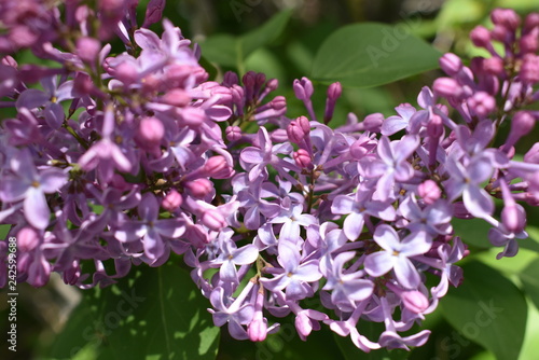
Operator: Quick question, how long is the pale lavender petal at pixel (x=37, y=208)? A rough figure will do.
Robot: 1 cm
Operator: Can you tell whether the individual lilac floret at pixel (x=150, y=229) is broader than 4 cm? (Y/N)
Robot: N
Operator: The green leaf at pixel (x=372, y=55) and the individual lilac floret at pixel (x=150, y=229): which of them is farther from the lens?
Robot: the green leaf
